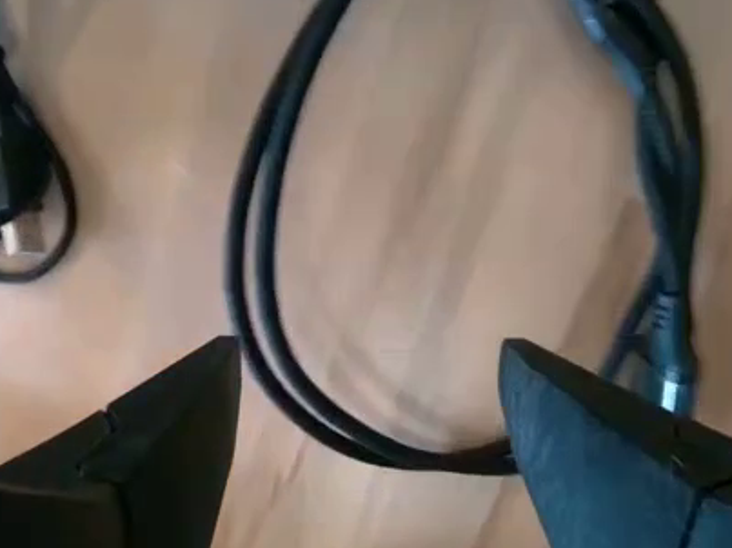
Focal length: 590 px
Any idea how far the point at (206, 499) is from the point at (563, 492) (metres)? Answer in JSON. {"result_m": 0.051}
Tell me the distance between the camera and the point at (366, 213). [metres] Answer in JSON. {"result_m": 0.179}
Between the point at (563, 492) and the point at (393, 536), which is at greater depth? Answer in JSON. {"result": "point at (393, 536)"}
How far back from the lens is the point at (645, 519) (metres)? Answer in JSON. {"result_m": 0.069}
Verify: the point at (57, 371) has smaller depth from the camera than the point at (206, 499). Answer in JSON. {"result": false}
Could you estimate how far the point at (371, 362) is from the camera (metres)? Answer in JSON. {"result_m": 0.188}
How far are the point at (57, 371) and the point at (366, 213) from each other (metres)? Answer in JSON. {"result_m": 0.120}
